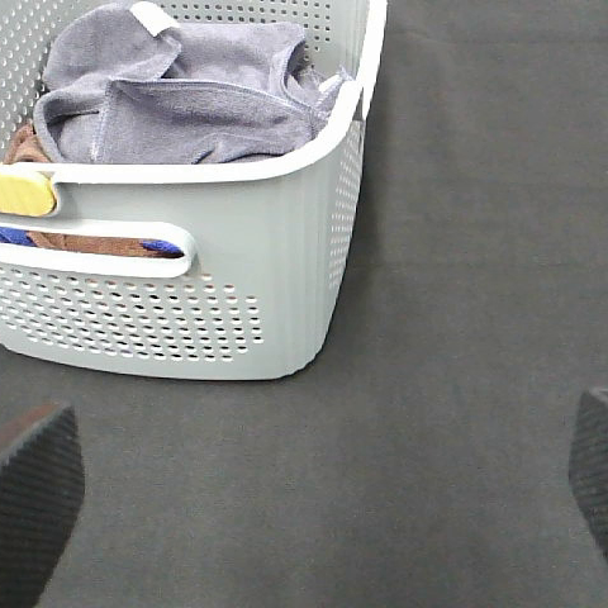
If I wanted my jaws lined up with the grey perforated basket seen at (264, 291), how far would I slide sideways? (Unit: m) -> 0.028 metres to the left
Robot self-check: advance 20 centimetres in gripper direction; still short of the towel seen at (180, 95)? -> Yes
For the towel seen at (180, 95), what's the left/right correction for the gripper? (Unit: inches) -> 3.7 inches to the left
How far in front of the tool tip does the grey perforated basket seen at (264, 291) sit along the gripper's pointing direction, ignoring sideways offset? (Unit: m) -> 0.199 metres
